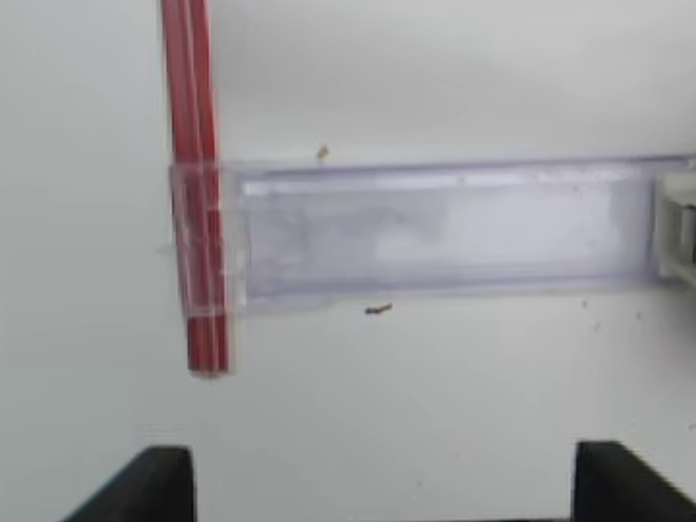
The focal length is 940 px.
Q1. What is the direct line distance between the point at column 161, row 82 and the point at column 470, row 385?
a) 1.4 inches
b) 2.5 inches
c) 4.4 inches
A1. c

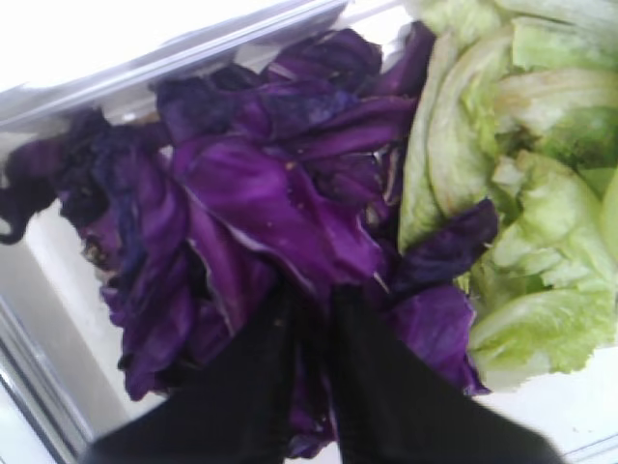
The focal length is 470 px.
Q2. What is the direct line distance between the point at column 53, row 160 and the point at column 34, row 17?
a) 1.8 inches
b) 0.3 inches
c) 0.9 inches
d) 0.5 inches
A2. a

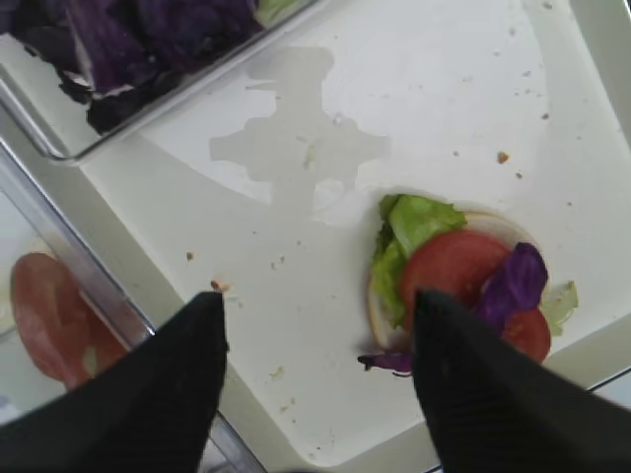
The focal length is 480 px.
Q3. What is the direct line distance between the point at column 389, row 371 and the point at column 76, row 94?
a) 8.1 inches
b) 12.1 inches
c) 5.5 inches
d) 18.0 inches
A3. a

